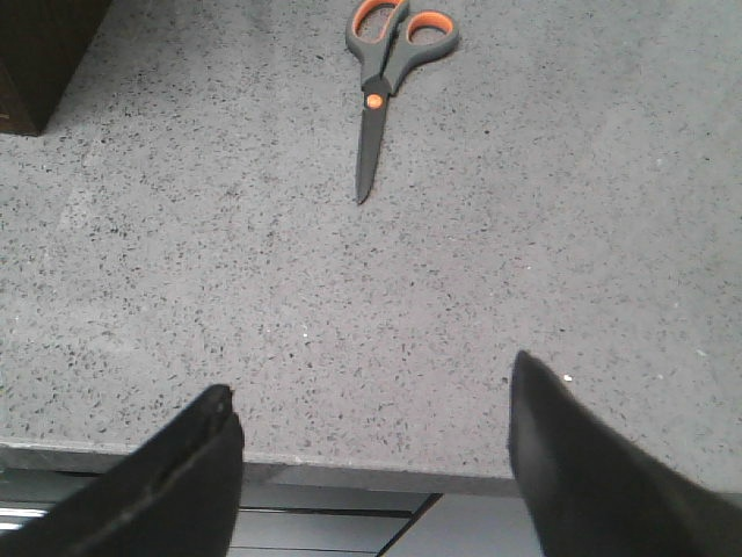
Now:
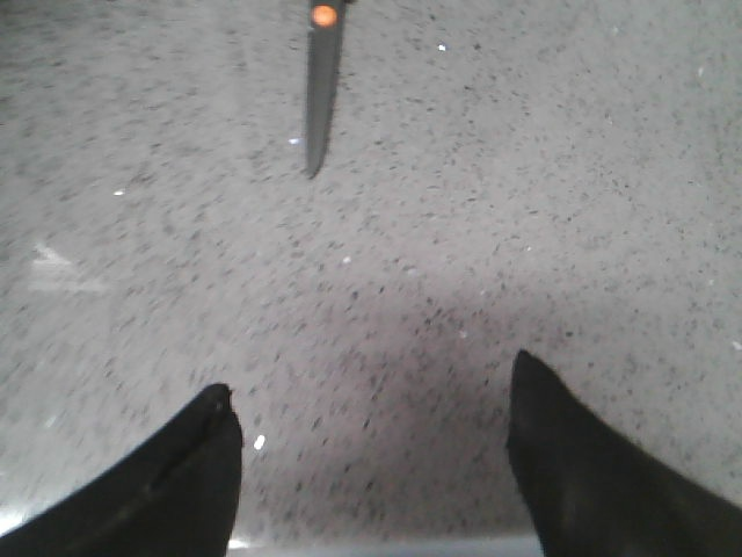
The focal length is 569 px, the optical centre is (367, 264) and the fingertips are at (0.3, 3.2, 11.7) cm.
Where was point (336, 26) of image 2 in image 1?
[383, 110]
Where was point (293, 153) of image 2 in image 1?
[347, 187]
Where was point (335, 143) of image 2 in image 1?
[379, 183]
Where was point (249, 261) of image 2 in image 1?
[310, 255]
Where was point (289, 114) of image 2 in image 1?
[345, 162]
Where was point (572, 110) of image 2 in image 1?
[560, 178]
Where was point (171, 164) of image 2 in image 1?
[255, 186]
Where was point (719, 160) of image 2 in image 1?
[677, 221]
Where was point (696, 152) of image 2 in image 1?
[658, 215]
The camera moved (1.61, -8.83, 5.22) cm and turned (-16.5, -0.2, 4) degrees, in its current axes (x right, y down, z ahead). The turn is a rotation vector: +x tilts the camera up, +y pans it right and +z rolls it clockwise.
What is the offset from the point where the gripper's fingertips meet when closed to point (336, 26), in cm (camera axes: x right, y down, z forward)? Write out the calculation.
In image 1: (383, 110)
Lens distortion: small
Corrected for the turn = (383, 110) rotated by (16.5, 0.2, -4) degrees = (369, -88)
Shift in y = -88 - 26 = -114 px
Pixels from centre = -88 - 264 = -352 px
Depth = (focal length × move down - pixels from centre × move ahead) / shift = (569 × (-8.83) - (-352) × 5.22) / (-114) = (-5024.27 - (-1837.44)) / (-114) = -3186.83 / (-114) = 28.0 cm
Right of the camera = (x - centre x) × depth / focal length = (336 - 367) × 28.0 / 569 = -1.5 cm
Down from the camera = (y - centre y) × depth / focal length = (26 - 264) × 28.0 / 569 = -11.7 cm
Offset = (right, down, depth) - fingertips = (-1.5, -11.7, 28.0) - (0.3, 3.2, 11.7) = (-1.8, -14.9, 16.3) cm
If I closed now, would that point be between the fingertips? no
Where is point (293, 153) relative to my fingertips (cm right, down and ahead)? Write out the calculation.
In image 1: (347, 187)
Lens distortion: small
Corrected for the turn = (347, 187) rotated by (16.5, 0.2, -4) degrees = (336, 10)
Shift in y = 10 - 153 = -143 px
Pixels from centre = 10 - 264 = -254 px
Depth = (focal length × move down - pixels from centre × move ahead) / shift = (569 × (-8.83) - (-254) × 5.22) / (-143) = (-5024.27 - (-1325.88)) / (-143) = -3698.39 / (-143) = 25.9 cm
Right of the camera = (x - centre x) × depth / focal length = (293 - 367) × 25.9 / 569 = -3.4 cm
Down from the camera = (y - centre y) × depth / focal length = (153 - 264) × 25.9 / 569 = -5.1 cm
Offset = (right, down, depth) - fingertips = (-3.4, -5.1, 25.9) - (0.3, 3.2, 11.7) = (-3.7, -8.3, 14.2) cm
If I closed now, would that point be between the fingertips? no
